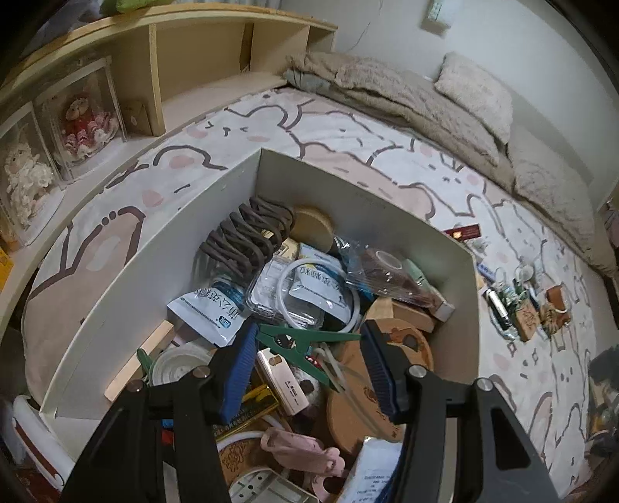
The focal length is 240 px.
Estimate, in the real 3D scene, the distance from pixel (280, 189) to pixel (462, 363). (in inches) 9.9
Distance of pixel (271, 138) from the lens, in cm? 45.0
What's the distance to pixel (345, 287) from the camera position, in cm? 24.4
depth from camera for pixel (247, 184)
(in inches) 9.2
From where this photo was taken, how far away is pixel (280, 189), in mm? 254
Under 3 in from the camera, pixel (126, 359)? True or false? false
